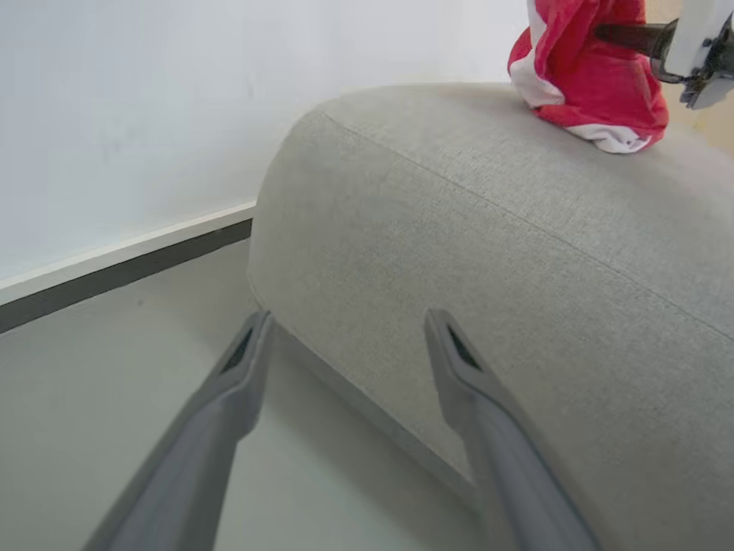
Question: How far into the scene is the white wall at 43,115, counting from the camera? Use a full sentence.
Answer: The distance from the camera to the white wall at 43,115 is 346 millimetres.

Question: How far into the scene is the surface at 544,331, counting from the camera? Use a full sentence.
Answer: The distance from the camera to the surface at 544,331 is 261 millimetres.

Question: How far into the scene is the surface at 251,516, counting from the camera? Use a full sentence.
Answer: The distance from the camera to the surface at 251,516 is 350 millimetres.

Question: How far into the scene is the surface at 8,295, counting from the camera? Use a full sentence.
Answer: The distance from the camera to the surface at 8,295 is 390 millimetres.

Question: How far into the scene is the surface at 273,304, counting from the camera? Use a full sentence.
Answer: The distance from the camera to the surface at 273,304 is 409 millimetres.

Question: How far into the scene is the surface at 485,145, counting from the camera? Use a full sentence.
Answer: The distance from the camera to the surface at 485,145 is 315 millimetres.

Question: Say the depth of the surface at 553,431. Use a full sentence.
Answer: Looking through the camera, the surface at 553,431 is about 274 millimetres away.

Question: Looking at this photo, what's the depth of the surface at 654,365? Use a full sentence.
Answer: Looking through the camera, the surface at 654,365 is about 238 millimetres away.

